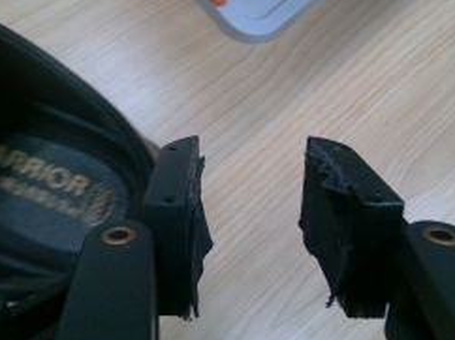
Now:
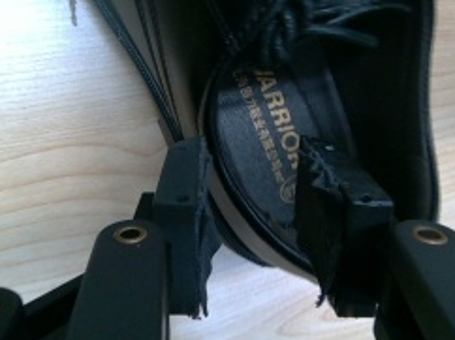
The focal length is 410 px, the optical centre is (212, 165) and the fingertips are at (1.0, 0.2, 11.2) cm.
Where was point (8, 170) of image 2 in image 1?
out of view
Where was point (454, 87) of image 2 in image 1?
[231, 87]
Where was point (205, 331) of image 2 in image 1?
out of view
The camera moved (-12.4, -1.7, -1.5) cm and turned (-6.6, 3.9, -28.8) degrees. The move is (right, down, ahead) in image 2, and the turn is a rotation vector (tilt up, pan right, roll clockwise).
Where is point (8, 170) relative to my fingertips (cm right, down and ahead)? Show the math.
In image 1: out of view, so can't triangulate
Estimated depth ≈ 18.2 cm
Right of the camera = (x - centre x) * depth / focal length = (8 - 212) * 18.2 / 410 = -9.1 cm
Down from the camera = (y - centre y) * depth / focal length = (170 - 165) * 18.2 / 410 = 0.2 cm
From the fingertips = (right, down, depth) - fingertips = (-9.1, 0.2, 18.2) - (1.0, 0.2, 11.2) = (-10.1, 0.0, 7.0) cm
Is that point where the fingertips would close? no
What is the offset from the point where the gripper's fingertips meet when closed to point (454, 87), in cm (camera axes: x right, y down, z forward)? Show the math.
In image 1: (231, 87)
Lens distortion: small
Corrected for the turn = (231, 87) rotated by (6.6, -3.9, 28.8) degrees = (252, 52)
Disparity in x = 252 - 454 = -202 px
Pixels from centre = 252 - 212 = 40 px
Depth = (focal length * move right - pixels from centre * move ahead) / disparity = (410 * (-12.4) - 40 * (-1.5)) / (-202) = (-5084 - (-60)) / (-202) = -5024 / (-202) = 24.9 cm
Right of the camera = (x - centre x) * depth / focal length = (454 - 212) * 24.9 / 410 = 14.7 cm
Down from the camera = (y - centre y) * depth / focal length = (87 - 165) * 24.9 / 410 = -4.7 cm
From the fingertips = (right, down, depth) - fingertips = (14.7, -4.7, 24.9) - (1.0, 0.2, 11.2) = (13.7, -4.9, 13.7) cm
Is that point where the fingertips would close? no
